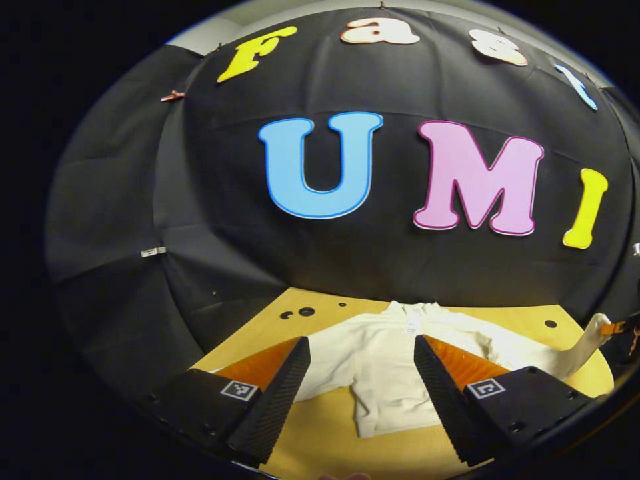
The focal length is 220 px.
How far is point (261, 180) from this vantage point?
595 millimetres

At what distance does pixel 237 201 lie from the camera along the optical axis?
663 mm

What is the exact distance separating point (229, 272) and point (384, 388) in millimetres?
704

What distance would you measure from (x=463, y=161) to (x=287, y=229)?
1.752 ft

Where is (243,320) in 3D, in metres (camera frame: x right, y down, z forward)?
(-0.351, 0.390, 0.837)

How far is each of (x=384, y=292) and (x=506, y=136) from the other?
2.098 feet

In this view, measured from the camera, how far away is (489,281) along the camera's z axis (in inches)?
18.60

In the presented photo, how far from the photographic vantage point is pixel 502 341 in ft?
1.11

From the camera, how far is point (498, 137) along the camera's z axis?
0.31 metres

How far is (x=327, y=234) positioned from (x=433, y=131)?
420 mm

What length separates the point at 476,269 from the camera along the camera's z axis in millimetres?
478

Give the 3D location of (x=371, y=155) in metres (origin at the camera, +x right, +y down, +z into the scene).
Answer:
(0.116, -0.231, 0.463)

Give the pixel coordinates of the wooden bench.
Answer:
(325,434)

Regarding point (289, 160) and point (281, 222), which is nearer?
point (289, 160)

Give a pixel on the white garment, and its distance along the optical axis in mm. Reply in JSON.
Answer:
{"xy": [388, 380], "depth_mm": 339}

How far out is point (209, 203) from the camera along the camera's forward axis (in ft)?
2.33

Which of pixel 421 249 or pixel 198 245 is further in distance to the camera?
pixel 198 245

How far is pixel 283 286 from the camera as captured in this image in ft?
2.75

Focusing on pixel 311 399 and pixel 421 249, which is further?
pixel 421 249
